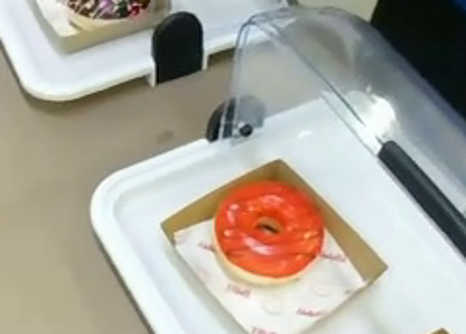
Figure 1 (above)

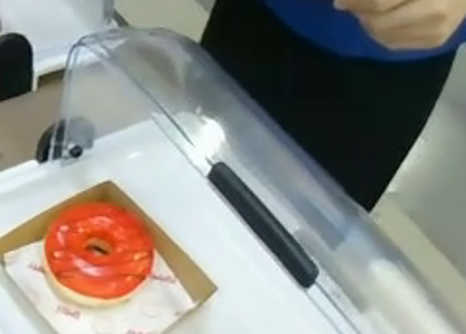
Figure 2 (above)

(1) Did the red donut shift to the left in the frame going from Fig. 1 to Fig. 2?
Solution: Yes.
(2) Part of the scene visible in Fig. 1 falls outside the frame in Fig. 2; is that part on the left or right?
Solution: Left.
